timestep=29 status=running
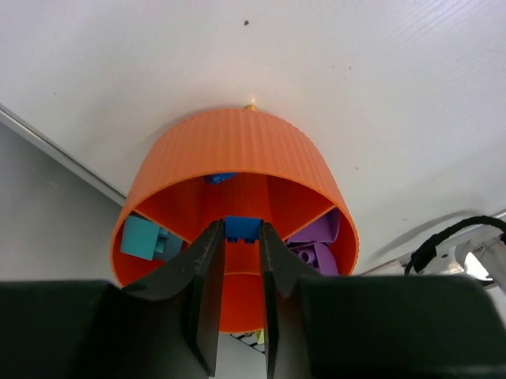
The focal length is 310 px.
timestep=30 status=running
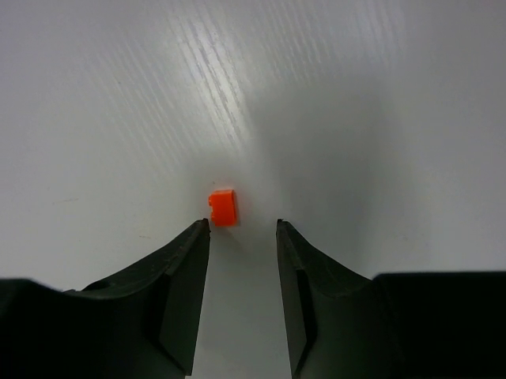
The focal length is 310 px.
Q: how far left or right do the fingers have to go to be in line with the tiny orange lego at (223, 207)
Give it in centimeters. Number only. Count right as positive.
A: -0.9
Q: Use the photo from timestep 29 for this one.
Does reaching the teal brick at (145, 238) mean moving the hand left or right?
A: left
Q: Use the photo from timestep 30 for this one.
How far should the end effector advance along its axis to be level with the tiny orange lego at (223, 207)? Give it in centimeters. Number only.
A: 0.7
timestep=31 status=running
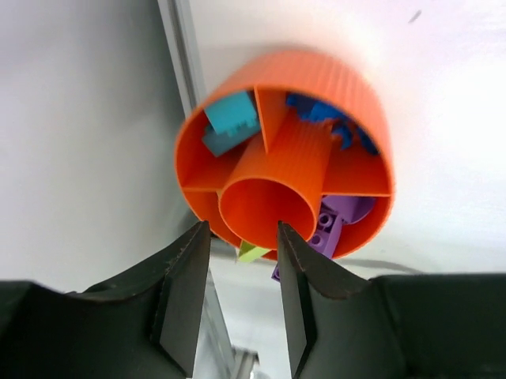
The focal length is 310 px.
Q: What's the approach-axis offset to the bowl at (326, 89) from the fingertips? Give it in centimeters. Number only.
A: 6.7
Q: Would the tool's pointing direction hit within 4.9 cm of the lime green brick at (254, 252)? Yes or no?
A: No.
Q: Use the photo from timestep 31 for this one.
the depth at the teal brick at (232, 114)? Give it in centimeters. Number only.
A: 18.4
